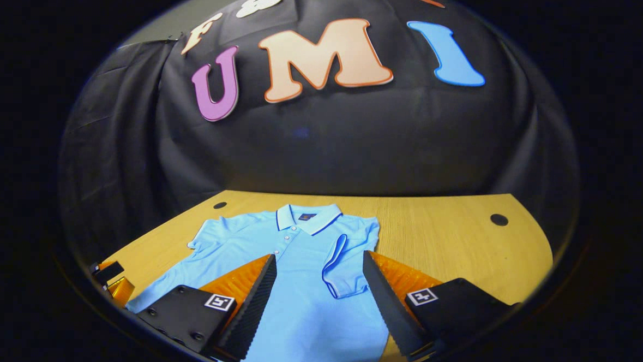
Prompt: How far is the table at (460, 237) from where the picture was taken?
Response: Approximately 24.6cm

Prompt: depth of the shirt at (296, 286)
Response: Approximately 22.0cm

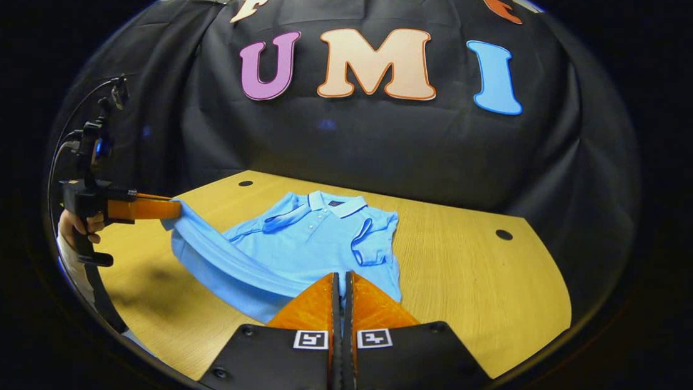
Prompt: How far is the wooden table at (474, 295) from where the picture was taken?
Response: Approximately 24.3cm

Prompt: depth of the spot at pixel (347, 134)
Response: Approximately 59.8cm

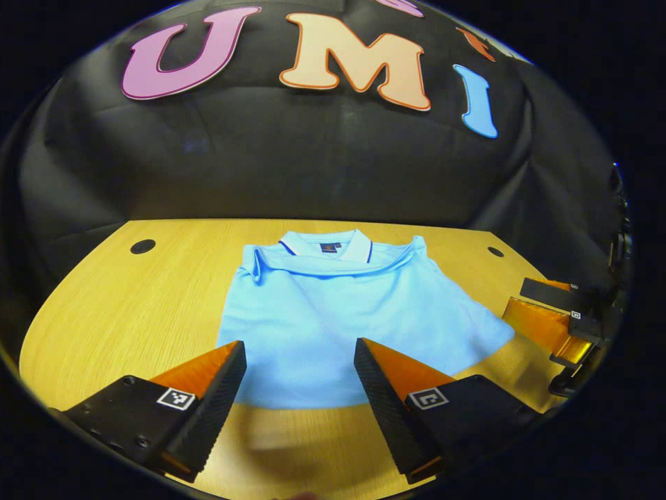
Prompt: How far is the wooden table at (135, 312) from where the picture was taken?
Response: Approximately 17.8cm

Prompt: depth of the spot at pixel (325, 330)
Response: Approximately 21.7cm

